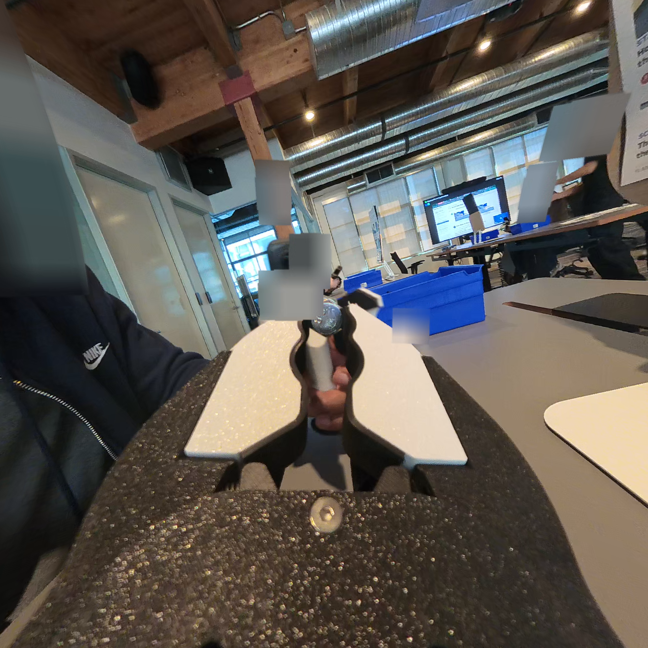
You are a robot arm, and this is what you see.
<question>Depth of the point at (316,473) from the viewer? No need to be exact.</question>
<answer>24 centimetres</answer>
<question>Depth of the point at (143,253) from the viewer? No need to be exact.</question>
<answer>272 centimetres</answer>
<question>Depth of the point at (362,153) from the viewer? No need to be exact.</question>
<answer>485 centimetres</answer>
